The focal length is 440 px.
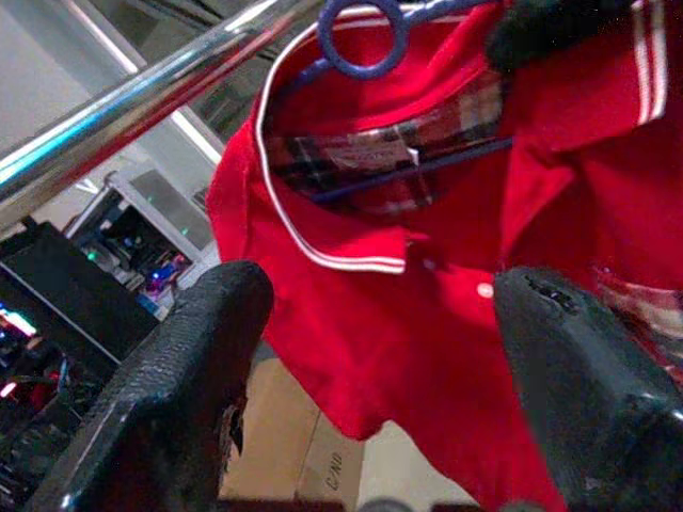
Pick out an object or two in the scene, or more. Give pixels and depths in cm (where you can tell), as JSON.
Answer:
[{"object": "shirt", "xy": [426, 309]}, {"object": "rail", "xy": [140, 101], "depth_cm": 19.4}]

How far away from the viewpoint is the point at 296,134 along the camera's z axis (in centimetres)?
23.1

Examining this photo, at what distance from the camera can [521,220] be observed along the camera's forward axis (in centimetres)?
21.4

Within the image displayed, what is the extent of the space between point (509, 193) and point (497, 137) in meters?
0.029

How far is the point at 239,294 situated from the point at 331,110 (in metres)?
0.159

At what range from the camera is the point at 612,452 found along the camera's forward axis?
62 millimetres

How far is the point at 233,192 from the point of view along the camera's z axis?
25.0cm

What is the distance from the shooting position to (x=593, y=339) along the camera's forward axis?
68 millimetres

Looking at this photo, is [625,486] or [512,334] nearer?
[625,486]

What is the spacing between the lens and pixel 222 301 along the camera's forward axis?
78 millimetres

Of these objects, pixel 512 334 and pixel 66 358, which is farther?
pixel 66 358

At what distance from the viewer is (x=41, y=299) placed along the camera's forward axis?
2.938ft

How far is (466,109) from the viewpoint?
7.86 inches

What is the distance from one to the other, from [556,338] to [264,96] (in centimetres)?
17.9

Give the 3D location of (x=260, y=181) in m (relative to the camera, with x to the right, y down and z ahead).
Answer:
(-0.044, -0.038, 0.228)

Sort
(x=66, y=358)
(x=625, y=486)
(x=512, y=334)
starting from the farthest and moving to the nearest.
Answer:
(x=66, y=358)
(x=512, y=334)
(x=625, y=486)

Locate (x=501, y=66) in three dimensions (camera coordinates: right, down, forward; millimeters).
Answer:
(60, -72, 166)

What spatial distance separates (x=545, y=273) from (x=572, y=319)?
18 millimetres
